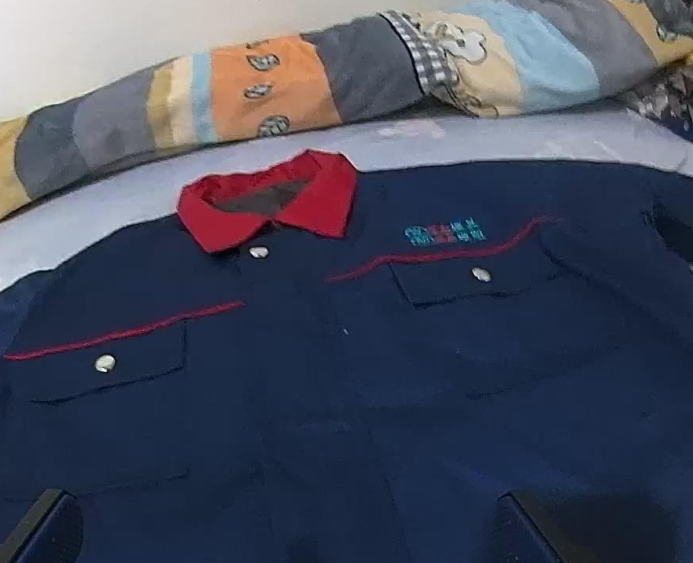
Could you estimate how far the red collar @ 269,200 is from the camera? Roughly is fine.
About 0.48 meters.
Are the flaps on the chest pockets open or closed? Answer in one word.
Closed
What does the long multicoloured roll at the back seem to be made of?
It seems to be made of soft fabric.
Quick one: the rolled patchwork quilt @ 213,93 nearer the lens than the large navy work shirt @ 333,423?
No.
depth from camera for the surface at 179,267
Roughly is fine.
About 0.41 meters.
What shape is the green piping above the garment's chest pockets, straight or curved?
The piping is red, not green.
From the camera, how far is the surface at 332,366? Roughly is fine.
About 0.30 meters.
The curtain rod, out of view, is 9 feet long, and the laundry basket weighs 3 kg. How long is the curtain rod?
9 feet
